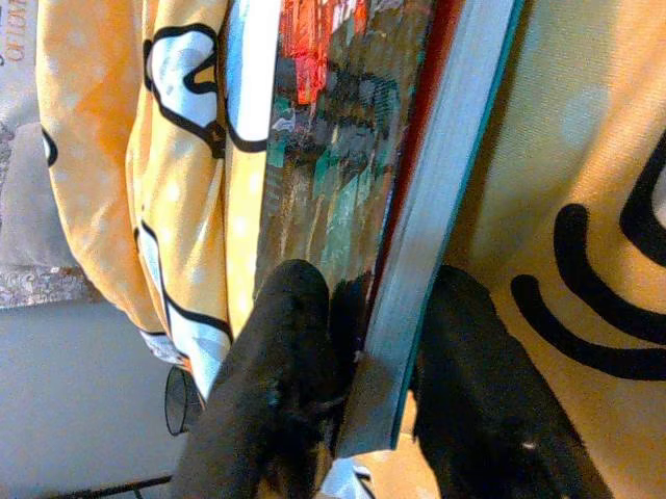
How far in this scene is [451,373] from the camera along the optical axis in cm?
6.8

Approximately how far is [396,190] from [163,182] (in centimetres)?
20.9

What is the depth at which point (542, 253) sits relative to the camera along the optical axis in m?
0.088

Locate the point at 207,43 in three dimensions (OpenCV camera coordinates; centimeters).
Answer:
(-7.2, -11.5, 24.0)

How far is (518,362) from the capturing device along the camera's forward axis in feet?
0.219

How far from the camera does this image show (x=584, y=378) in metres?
0.086

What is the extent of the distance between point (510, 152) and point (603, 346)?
4.3 cm

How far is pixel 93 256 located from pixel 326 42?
1.084 ft

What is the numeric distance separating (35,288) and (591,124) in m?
1.362

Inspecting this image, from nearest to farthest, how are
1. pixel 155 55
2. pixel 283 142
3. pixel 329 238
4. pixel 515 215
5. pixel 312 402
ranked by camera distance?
pixel 312 402 < pixel 515 215 < pixel 329 238 < pixel 283 142 < pixel 155 55

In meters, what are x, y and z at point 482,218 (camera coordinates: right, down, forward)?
(0.033, -0.006, 0.093)

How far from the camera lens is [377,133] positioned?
8.8cm

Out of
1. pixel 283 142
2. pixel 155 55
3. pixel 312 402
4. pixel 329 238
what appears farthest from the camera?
pixel 155 55

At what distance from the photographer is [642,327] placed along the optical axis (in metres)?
0.078

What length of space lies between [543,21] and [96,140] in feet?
1.174

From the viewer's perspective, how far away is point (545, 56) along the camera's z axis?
0.079m

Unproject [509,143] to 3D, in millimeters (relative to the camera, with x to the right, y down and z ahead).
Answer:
(36, -20, 86)

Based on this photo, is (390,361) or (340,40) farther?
(340,40)

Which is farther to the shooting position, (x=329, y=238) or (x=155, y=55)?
(x=155, y=55)

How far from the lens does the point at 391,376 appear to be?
7.7 centimetres

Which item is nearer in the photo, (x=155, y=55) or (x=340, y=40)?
(x=340, y=40)

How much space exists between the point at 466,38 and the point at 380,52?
2.4 cm

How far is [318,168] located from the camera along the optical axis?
0.427ft
